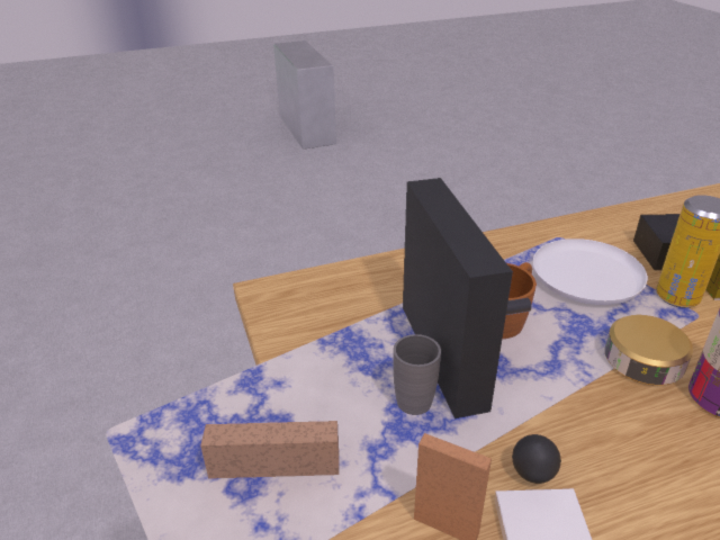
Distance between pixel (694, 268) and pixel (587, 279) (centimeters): 12.8
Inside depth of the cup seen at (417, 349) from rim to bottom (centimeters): 7.0
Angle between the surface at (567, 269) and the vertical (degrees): 90
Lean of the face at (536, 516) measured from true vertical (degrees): 90
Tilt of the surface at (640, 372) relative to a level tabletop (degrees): 90
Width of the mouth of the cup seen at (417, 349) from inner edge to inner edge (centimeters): 4.2
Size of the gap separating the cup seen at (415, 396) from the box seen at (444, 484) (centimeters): 10.2
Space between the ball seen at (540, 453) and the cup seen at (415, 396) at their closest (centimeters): 9.4
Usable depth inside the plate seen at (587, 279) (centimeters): 1.3
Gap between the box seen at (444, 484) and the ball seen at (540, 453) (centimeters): 6.4
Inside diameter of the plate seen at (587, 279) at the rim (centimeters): 14.1
